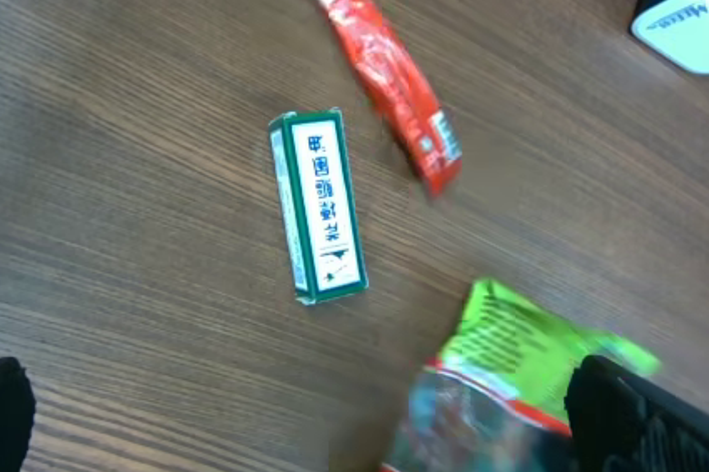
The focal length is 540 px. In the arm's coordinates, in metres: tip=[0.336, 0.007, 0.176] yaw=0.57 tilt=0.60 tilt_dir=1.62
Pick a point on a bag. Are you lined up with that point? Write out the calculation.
Bag: at (501, 377)
Going straight down, the gripper lands at: (179, 280)
Offset right in the image ~ 0.186 m
Offset up in the image ~ -0.061 m
Image right, in the arm's axes = (cos(yaw), sin(yaw)) = (cos(0.57), sin(0.57)) = (0.842, 0.540)
Image up, in the arm's axes = (-sin(yaw), cos(yaw)) = (-0.540, 0.842)
Move = offset right * image right + offset up * image up = 0.186 * (0.842, 0.540) + (-0.061) * (-0.540, 0.842) = (0.190, 0.049) m
Goal = tip + move = (0.336, 0.007) + (0.190, 0.049) = (0.526, 0.056) m
Length of the move = sqrt(0.190**2 + 0.049**2) = 0.196 m
Lined up (within 0.02 m)? 0.196 >= 0.02, so no
